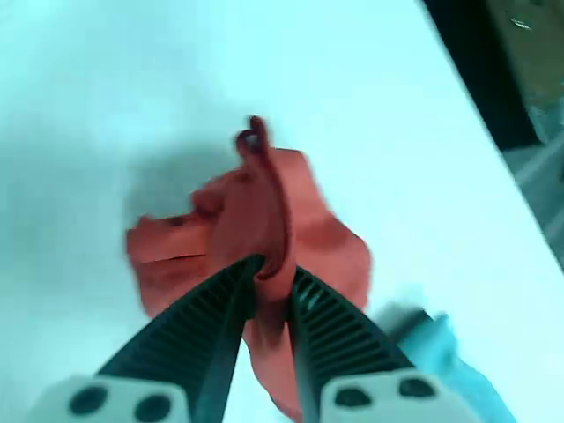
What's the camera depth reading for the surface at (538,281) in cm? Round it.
Roughly 42 cm.
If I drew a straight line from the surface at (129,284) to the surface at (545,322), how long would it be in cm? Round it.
Roughly 41 cm.
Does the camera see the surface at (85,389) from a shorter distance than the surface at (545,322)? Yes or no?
Yes.
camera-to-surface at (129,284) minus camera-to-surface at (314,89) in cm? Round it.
Roughly -6 cm.
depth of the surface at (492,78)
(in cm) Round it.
Roughly 102 cm.
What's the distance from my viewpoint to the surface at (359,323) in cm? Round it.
Roughly 10 cm.
